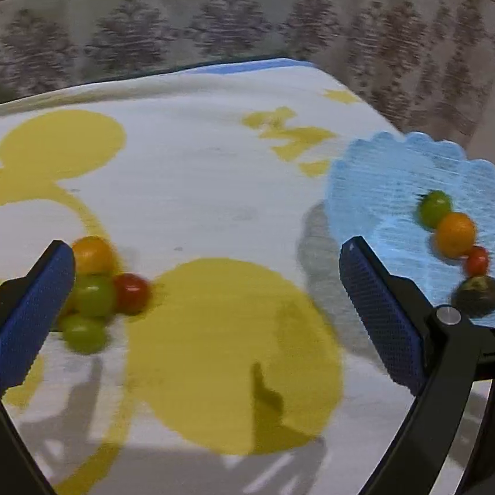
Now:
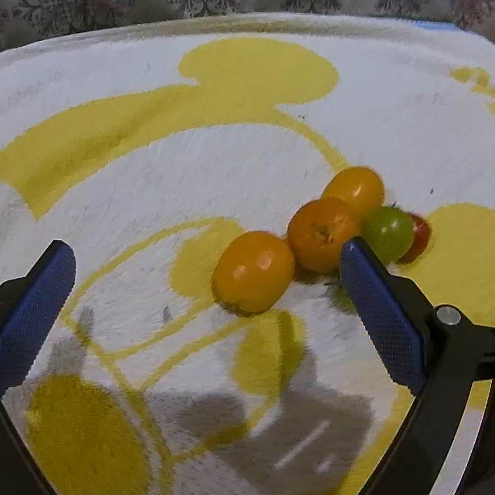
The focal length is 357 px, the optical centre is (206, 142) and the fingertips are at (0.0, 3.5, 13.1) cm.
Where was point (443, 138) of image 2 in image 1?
[208, 193]
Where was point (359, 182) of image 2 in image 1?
[88, 249]
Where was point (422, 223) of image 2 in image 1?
[137, 284]
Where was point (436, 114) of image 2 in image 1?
[213, 168]
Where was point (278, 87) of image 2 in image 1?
[65, 160]
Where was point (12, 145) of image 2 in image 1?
out of view
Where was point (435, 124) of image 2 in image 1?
[203, 180]
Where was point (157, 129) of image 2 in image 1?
out of view
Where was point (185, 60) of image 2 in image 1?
[3, 142]
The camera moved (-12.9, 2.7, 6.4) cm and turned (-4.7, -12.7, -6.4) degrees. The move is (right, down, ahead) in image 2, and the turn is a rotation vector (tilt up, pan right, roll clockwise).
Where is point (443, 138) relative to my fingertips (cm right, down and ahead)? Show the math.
In image 1: (208, 193)
Lens distortion: too large to triangulate
Depth by eye ≈ 24.9 cm
Right of the camera ≈ 19.7 cm
Down from the camera ≈ -0.4 cm
From the fingertips = (right, down, depth) - fingertips = (19.7, -0.4, 24.9) - (0.0, 3.5, 13.1) = (19.7, -3.9, 11.8) cm
Between the fingers? no
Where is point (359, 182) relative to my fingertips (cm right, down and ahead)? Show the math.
In image 1: (88, 249)
Lens distortion: too large to triangulate
Depth by eye ≈ 19.0 cm
Right of the camera ≈ 8.8 cm
Down from the camera ≈ 2.3 cm
From the fingertips = (right, down, depth) - fingertips = (8.8, 2.3, 19.0) - (0.0, 3.5, 13.1) = (8.8, -1.2, 5.9) cm
Between the fingers? no
